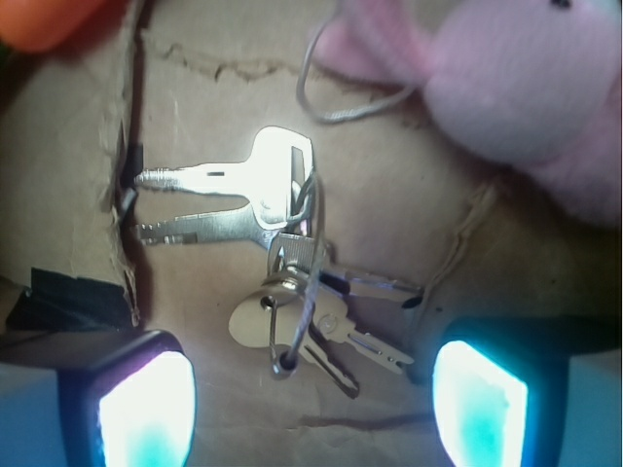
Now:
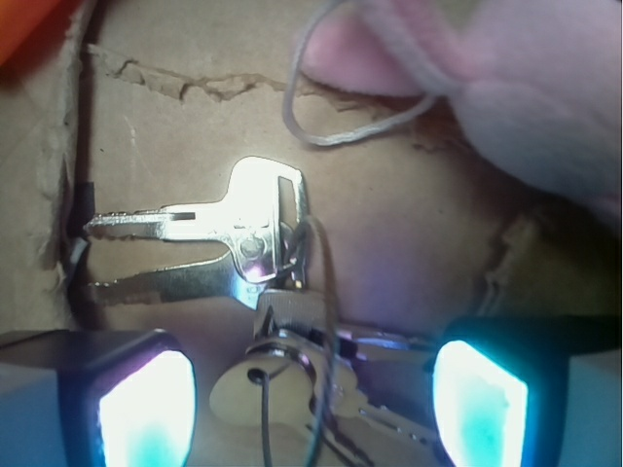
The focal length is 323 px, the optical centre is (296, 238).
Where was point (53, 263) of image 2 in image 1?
[109, 206]
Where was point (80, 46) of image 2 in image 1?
[134, 31]
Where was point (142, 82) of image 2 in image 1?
[185, 63]
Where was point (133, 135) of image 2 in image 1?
[177, 106]
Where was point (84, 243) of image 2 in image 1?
[133, 193]
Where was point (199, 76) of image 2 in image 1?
[231, 60]
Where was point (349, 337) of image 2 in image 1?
[343, 277]
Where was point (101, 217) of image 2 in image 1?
[148, 171]
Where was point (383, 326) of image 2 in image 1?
[370, 269]
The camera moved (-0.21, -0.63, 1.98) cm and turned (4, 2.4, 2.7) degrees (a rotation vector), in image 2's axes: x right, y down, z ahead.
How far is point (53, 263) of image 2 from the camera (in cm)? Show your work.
In image 1: (109, 206)
Lens distortion: too large to triangulate
Depth by eye ≈ 7.8 cm
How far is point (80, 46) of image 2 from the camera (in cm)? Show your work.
In image 1: (134, 31)
Lens distortion: too large to triangulate
Depth by eye ≈ 7.1 cm
